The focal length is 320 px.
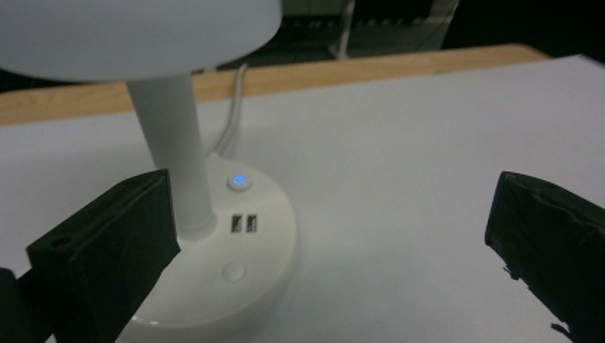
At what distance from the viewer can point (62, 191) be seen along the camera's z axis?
0.229 meters

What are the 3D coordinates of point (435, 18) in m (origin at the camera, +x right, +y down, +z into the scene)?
(0.871, -1.002, 2.068)

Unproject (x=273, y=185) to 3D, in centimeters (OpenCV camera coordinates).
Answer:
(-1.9, 0.9, 21.0)

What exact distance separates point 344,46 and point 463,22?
1.945ft

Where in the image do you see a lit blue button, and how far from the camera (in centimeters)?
[239,182], 20.7 centimeters

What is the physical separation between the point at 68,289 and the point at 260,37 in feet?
0.251

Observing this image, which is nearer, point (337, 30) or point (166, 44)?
point (166, 44)

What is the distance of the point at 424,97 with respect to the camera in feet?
1.203

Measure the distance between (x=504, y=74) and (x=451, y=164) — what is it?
0.239 m

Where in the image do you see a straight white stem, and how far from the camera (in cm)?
(172,151), 13.4 cm

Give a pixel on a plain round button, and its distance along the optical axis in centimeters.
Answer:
(233,271), 16.4 centimeters

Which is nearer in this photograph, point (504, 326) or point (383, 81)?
point (504, 326)

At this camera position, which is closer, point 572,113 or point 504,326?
point 504,326

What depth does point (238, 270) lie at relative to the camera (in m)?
0.166

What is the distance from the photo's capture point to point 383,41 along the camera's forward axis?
185.3cm

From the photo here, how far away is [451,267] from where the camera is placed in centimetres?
21.2

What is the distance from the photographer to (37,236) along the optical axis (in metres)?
0.202

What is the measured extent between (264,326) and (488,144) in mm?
272

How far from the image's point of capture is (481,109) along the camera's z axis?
1.184 feet

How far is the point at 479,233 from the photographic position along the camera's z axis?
234 mm
